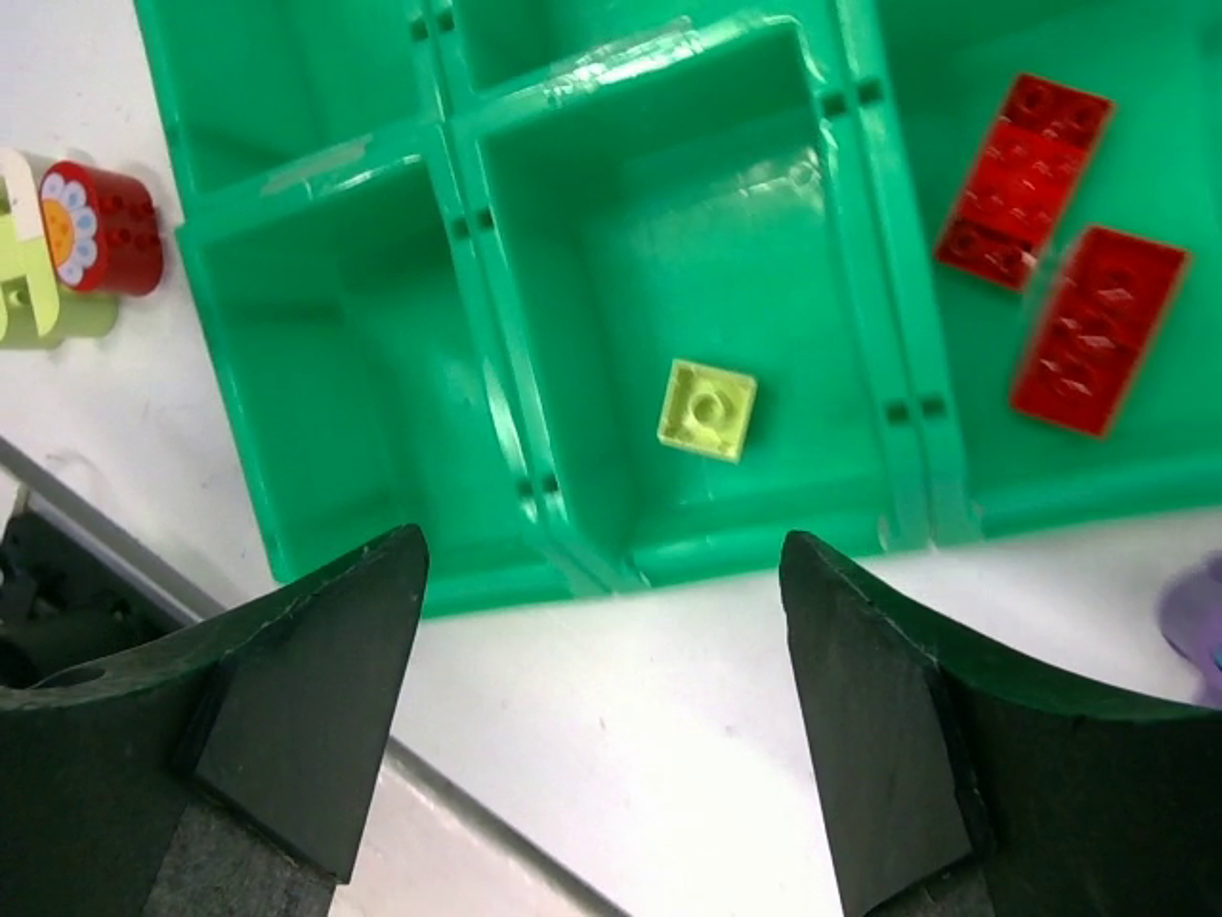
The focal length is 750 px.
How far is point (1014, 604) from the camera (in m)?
0.286
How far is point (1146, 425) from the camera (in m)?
0.260
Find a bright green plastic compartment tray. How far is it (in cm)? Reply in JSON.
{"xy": [472, 211], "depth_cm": 24.2}
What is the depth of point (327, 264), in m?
0.337
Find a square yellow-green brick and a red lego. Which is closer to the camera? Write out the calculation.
Square yellow-green brick: pixel (707, 411), depth: about 29.1 cm
Red lego: pixel (1117, 285), depth: about 24.2 cm
Compare the depths: 24.2 < 29.1
Closer: red lego
